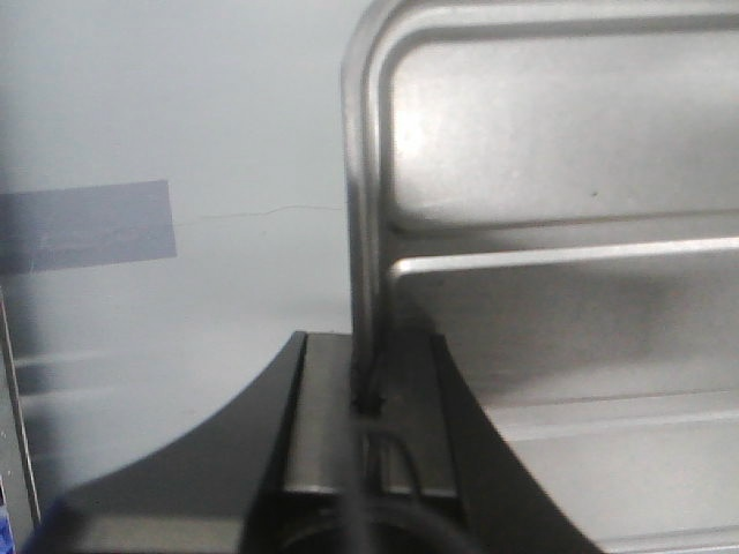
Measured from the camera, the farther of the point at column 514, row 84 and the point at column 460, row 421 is the point at column 514, row 84.
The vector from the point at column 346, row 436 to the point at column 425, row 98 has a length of 6.3 centimeters.
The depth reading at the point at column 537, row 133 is 11.5 centimeters.
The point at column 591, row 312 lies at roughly 12.5 centimeters from the camera.
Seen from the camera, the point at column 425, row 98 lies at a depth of 10.8 centimeters.
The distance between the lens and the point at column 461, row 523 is 6.6 centimeters.
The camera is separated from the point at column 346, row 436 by 8.4 centimeters.
